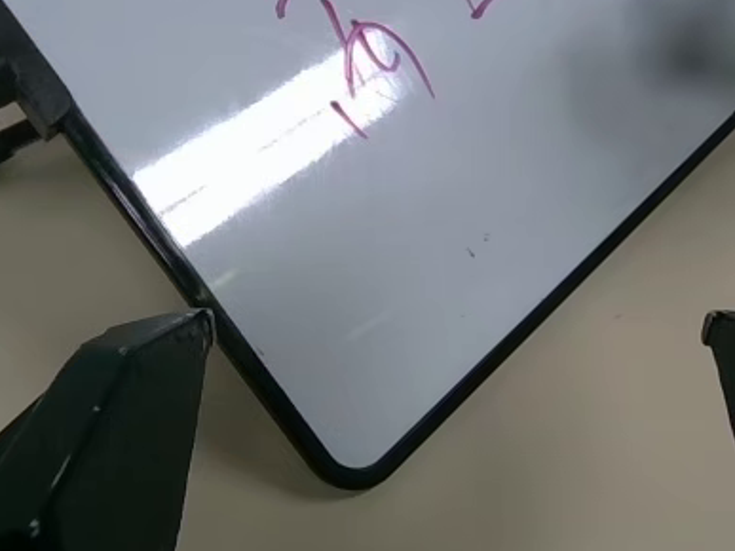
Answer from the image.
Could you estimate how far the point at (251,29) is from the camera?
7.4in.

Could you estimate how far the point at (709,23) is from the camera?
10.7in.

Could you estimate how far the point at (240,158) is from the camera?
7.1in.

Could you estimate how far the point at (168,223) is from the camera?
6.7in.

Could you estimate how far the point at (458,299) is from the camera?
7.9in.

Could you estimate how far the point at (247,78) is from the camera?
7.3in.

